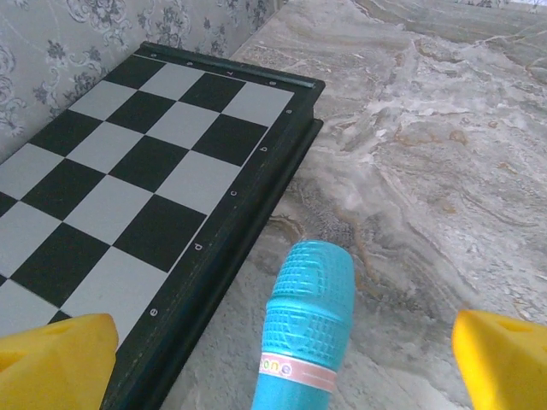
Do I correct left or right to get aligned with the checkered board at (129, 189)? Left
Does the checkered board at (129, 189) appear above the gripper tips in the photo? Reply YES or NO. YES
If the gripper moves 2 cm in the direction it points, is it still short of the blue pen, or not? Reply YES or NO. YES
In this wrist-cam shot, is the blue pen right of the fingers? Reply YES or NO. YES
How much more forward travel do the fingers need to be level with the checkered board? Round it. Approx. 13 cm
